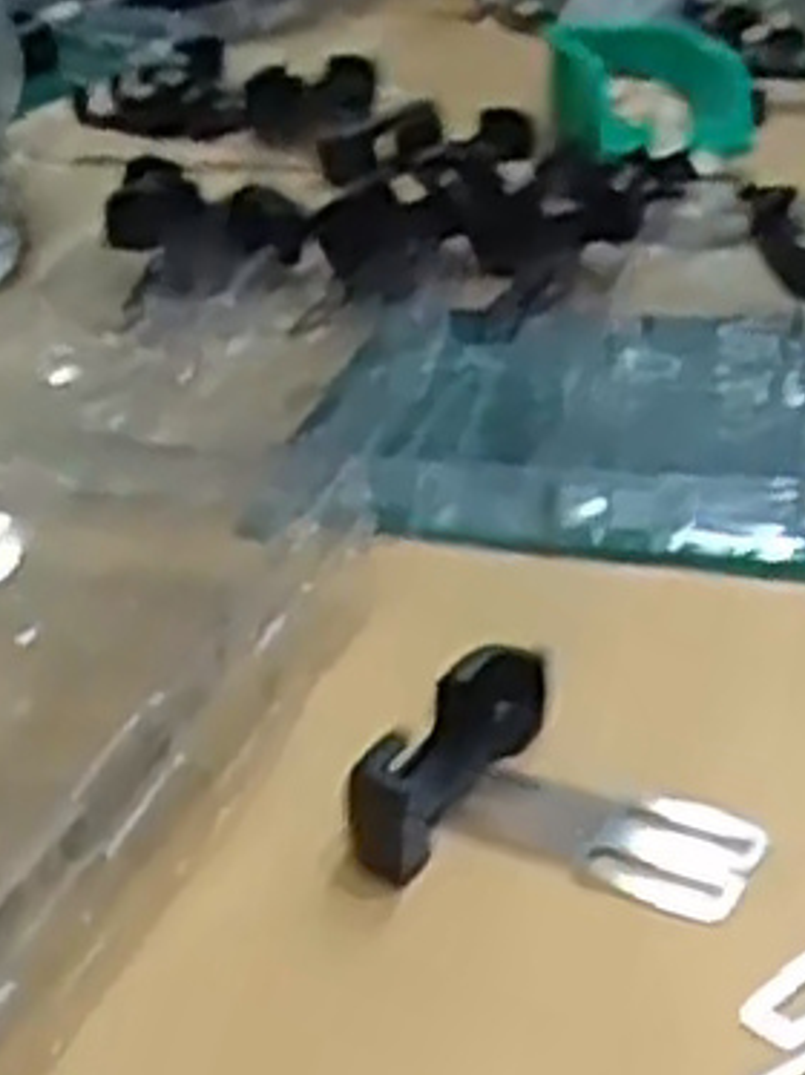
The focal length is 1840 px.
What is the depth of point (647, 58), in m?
1.18
